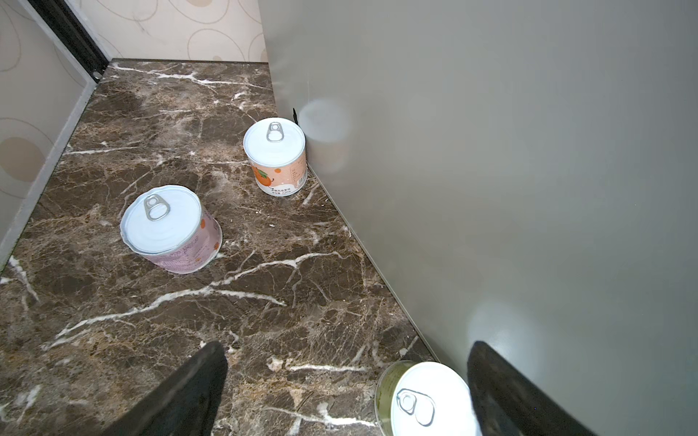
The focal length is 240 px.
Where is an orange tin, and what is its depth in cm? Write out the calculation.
Location: (275, 154)
Edges: (248, 158), (305, 155)
Size in the image = √((305 - 248)² + (158 - 155)²) = 57 px
True size ≈ 6.7 cm
Distance = focal length · true size / size in the image = 240 · 6.7 / 57 = 28.2 cm
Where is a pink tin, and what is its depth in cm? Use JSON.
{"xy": [172, 226], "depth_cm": 24.8}
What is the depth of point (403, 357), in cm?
26.8
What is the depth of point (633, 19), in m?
0.063
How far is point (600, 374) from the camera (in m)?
0.113
